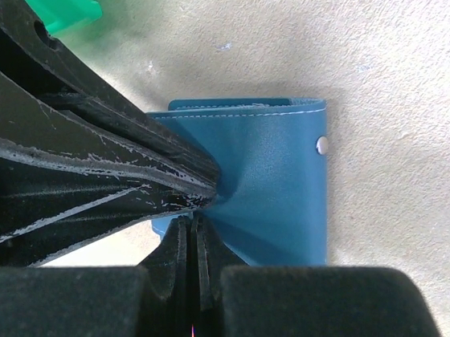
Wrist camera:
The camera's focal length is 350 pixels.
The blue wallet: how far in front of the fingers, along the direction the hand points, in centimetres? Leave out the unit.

0.8

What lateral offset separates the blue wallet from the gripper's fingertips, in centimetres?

right by 2.4

